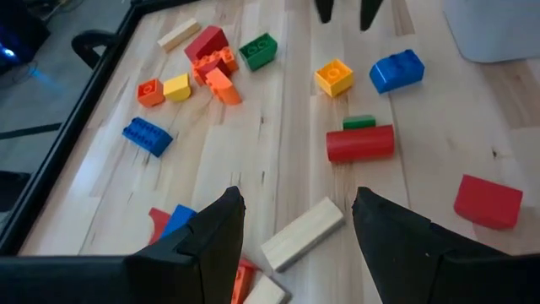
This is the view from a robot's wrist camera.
The side-to-side move that centers the gripper on the red cylinder is 7 centimeters right.
Relative to the end effector, the red block at (488,201) falls on the right.
The horizontal offset in the image from the tool tip to the long blue block at (396,72) is 12 centimeters right.
Distance from the claw tips to the yellow block at (334,77) is estimated at 24 centimeters.
For the fingertips to be even with the long blue block at (396,72), the arm must advance 21 centimeters.
